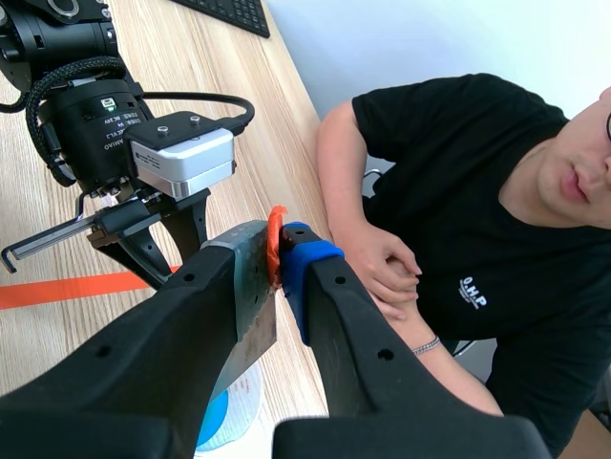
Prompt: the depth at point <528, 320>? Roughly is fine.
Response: The camera is 55 centimetres from point <528, 320>.

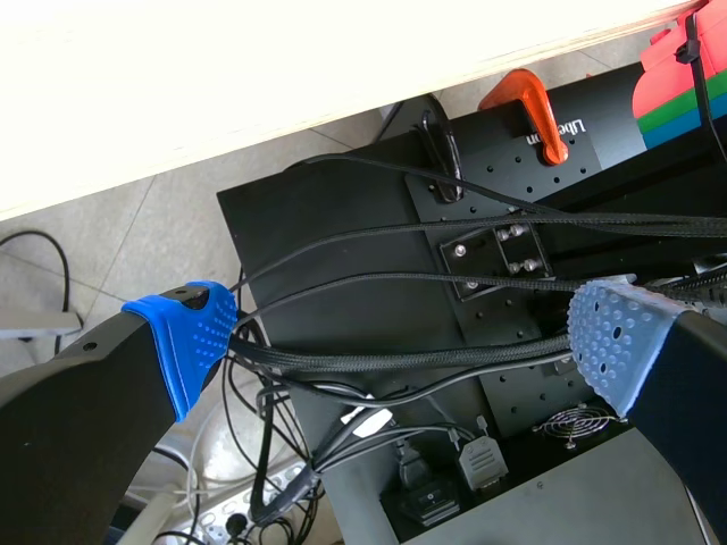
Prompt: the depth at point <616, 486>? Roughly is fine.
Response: The camera is 34 centimetres from point <616, 486>.

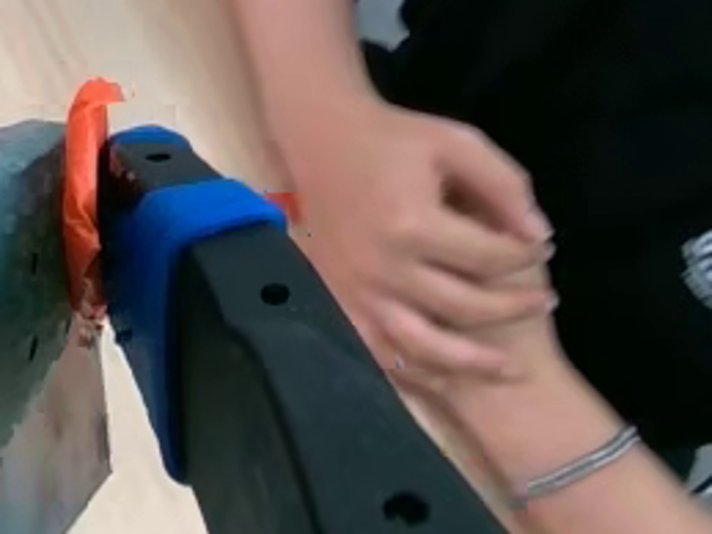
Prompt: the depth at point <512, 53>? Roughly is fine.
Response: The camera is 63 centimetres from point <512, 53>.

